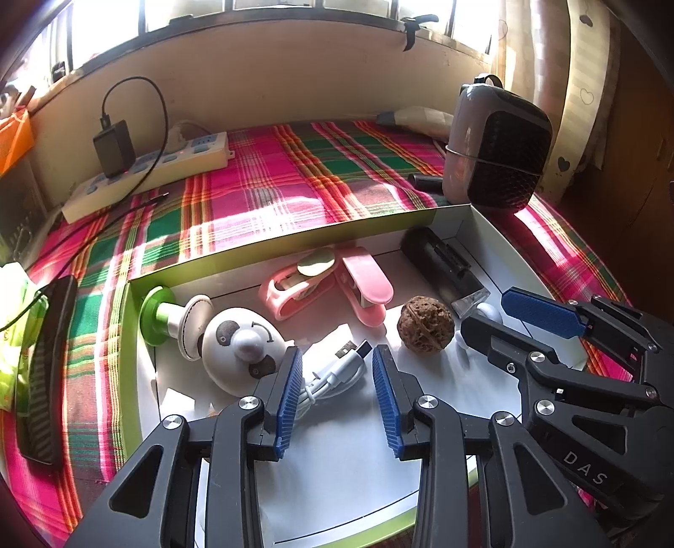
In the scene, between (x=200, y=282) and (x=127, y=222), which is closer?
(x=200, y=282)

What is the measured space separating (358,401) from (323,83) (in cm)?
44.8

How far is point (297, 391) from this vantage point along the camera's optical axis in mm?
102

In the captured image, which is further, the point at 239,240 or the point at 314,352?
the point at 239,240

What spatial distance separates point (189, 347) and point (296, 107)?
409 mm

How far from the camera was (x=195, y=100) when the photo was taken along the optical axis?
0.902ft

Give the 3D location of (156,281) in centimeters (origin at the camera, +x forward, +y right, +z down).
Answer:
(12.0, -10.0, -0.3)

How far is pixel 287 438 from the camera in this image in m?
0.08

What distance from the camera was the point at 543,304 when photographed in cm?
11.4

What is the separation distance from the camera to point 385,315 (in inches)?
5.51

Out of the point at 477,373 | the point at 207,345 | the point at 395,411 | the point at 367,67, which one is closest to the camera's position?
the point at 395,411

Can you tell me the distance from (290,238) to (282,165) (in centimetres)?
17.0

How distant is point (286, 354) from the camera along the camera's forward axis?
0.11 meters

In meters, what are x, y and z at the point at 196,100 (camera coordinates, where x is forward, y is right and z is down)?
(0.275, -0.213, -0.283)

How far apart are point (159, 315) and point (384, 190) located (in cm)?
21.5

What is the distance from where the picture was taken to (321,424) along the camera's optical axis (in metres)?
0.11

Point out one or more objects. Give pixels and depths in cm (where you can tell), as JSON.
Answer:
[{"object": "walnut", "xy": [425, 323], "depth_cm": 12.1}, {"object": "pink clip", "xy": [368, 276], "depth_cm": 13.8}, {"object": "white USB cable", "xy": [332, 374]}, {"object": "grey fan heater", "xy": [497, 156], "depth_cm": 17.6}, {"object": "power strip", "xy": [147, 178], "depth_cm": 22.3}, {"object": "panda toy", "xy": [239, 346], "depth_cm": 10.6}]

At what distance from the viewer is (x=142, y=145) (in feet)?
0.92
